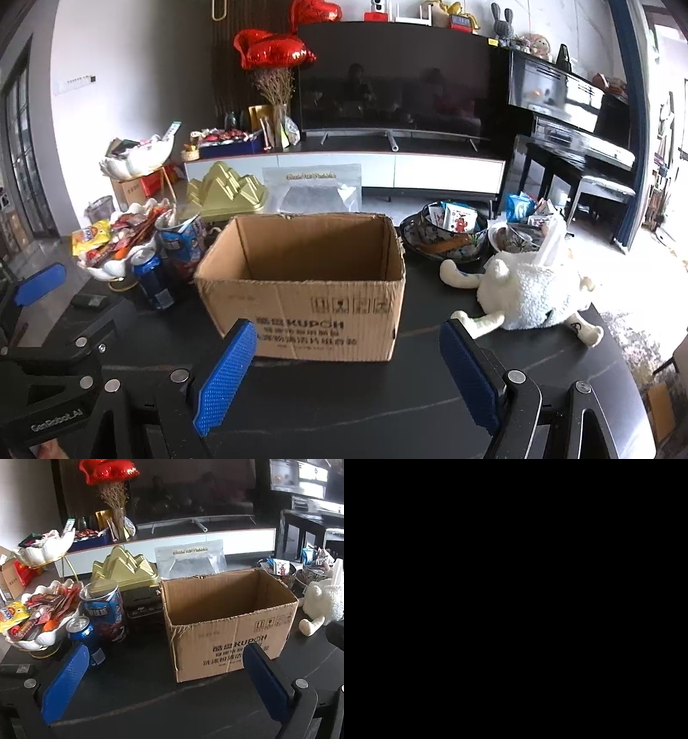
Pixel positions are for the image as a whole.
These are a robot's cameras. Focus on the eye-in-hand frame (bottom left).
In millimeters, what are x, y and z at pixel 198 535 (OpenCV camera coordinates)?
(210, -487, 1379)

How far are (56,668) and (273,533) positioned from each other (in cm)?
174.7

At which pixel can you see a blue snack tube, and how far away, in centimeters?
(104,609), 39.4 centimeters

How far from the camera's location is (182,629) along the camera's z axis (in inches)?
10.31

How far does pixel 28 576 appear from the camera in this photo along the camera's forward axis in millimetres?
1913

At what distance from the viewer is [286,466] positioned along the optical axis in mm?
1192

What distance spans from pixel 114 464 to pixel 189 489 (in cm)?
69.0

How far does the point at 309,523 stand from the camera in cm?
136.2

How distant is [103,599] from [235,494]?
5.428 ft

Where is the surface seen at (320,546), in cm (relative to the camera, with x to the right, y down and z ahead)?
(142.2, -47.4, 130.9)

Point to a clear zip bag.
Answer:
(189, 561)

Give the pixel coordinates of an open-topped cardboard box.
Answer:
(229, 628)

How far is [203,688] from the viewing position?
33.1 centimetres

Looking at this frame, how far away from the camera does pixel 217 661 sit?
1.039 ft

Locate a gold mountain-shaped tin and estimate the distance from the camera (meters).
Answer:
(126, 569), 0.501 meters

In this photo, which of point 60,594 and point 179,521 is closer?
point 60,594

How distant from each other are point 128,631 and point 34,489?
328.6 cm

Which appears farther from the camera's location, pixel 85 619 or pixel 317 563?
pixel 317 563

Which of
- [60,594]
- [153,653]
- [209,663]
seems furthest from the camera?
[60,594]

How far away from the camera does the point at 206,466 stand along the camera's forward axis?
4.339 ft

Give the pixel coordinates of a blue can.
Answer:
(83, 630)

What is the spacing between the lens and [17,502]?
1737 millimetres

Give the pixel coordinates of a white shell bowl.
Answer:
[28, 643]
